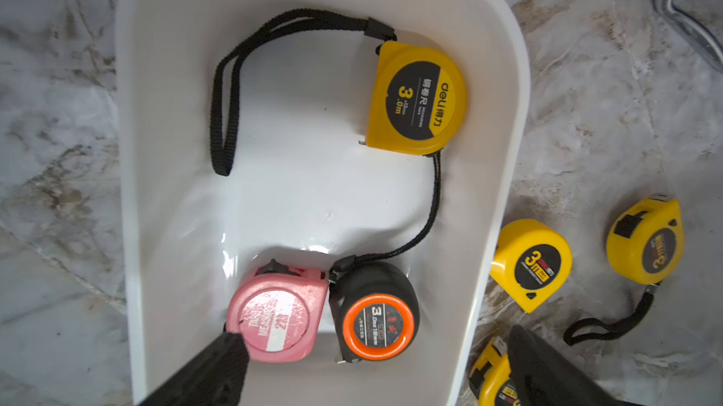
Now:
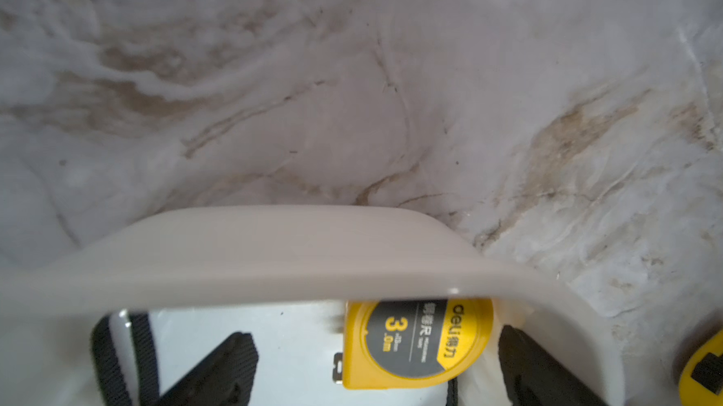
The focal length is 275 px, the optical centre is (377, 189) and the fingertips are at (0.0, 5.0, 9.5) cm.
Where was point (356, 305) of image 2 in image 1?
[382, 70]
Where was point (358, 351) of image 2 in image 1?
[380, 110]
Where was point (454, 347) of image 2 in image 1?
[440, 117]
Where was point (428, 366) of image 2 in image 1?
[423, 131]
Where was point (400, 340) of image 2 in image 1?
[407, 106]
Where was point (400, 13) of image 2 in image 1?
out of view
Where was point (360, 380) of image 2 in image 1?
[378, 137]
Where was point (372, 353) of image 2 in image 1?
[389, 114]
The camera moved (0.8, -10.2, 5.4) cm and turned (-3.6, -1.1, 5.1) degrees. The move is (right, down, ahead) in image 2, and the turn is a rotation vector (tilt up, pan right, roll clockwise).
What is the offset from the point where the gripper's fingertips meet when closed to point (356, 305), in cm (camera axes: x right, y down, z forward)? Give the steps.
In image 1: (382, 70)
Lens distortion: small, but non-square pixels can throw off triangulation
Depth by eye ≈ 8.8 cm
Right of the camera ≈ -0.7 cm
Down from the camera ≈ 3.5 cm
From the fingertips = (right, down, depth) - fingertips = (-0.7, 3.5, 8.8) - (0.0, 5.0, 9.5) = (-0.7, -1.5, -0.7) cm
Between the fingers? maybe
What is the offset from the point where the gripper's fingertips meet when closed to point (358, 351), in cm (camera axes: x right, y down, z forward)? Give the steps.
In image 1: (380, 110)
Lens distortion: small
Corrected for the turn = (380, 110) rotated by (3.6, 1.1, -5.1) degrees = (377, 91)
Shift in y = 91 - 351 = -260 px
Pixels from centre = 91 - 189 = -98 px
Depth = (focal length × move down - pixels from centre × move ahead) / shift = (275 × (-10.2) - (-98) × 5.4) / (-260) = (-2805 - (-529.2)) / (-260) = -2275.8 / (-260) = 8.8 cm
Right of the camera ≈ -0.6 cm
Down from the camera ≈ 4.8 cm
From the fingertips = (right, down, depth) - fingertips = (-0.6, 4.8, 8.8) - (0.0, 5.0, 9.5) = (-0.6, -0.2, -0.7) cm
Between the fingers? yes
